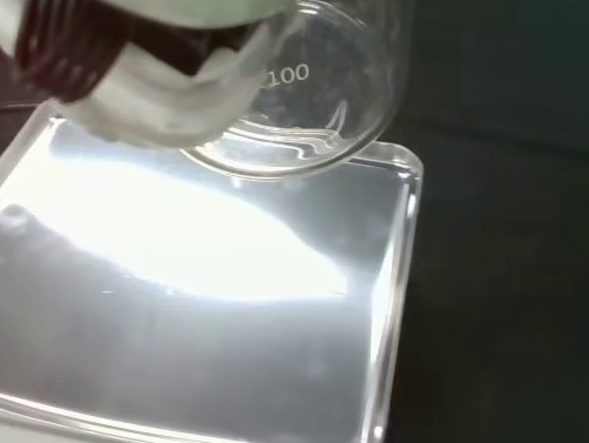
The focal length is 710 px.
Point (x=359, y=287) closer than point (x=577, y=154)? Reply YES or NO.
YES
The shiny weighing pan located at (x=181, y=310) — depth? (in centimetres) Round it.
28
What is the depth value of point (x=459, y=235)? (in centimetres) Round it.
40
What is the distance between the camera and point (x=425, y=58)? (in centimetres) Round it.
50
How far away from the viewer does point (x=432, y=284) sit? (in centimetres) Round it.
37
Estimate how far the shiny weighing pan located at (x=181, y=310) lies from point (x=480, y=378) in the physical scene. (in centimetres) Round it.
15
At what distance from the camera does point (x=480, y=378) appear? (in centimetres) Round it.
34
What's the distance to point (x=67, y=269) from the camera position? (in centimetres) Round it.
29
